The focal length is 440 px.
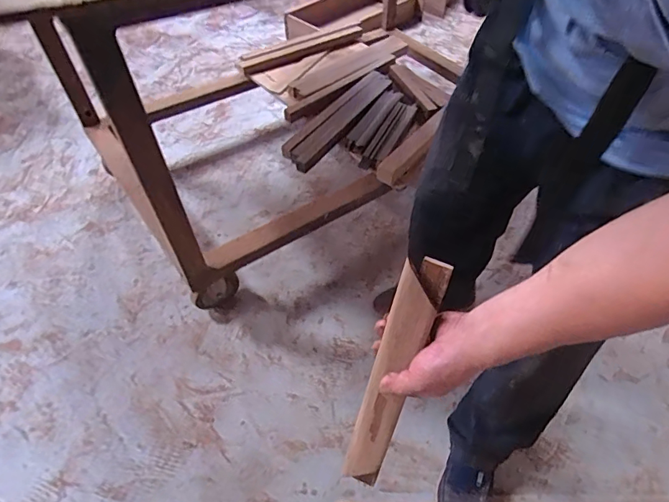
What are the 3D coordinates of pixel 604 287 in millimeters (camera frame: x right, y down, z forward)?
(201, 27, 310)

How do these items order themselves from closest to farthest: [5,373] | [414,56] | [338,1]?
[5,373] → [414,56] → [338,1]

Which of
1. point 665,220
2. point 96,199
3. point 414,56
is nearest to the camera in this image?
point 665,220

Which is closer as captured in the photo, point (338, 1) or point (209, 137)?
point (209, 137)

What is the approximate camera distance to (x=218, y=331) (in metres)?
1.073

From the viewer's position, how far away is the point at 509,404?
0.683 meters

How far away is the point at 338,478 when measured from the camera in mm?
872

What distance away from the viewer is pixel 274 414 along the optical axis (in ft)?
3.104

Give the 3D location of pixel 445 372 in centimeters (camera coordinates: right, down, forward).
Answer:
(11.0, 12.0, 42.4)

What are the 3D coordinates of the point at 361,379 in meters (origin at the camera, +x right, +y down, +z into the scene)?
(0.062, 0.288, 0.980)

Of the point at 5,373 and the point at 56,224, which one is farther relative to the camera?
the point at 56,224

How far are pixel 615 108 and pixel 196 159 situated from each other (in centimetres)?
134.4

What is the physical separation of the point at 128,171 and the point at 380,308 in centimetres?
73.3

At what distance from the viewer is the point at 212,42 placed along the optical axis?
76.67 inches

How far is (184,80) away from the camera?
177.0cm

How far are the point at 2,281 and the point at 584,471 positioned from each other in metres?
1.430

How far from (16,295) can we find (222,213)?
53.2 cm

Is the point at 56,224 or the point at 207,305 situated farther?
the point at 56,224

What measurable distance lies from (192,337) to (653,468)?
3.443 ft

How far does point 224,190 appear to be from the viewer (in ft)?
4.558

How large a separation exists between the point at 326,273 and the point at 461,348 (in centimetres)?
79.4

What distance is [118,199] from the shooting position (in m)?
1.350

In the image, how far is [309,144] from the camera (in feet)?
3.831
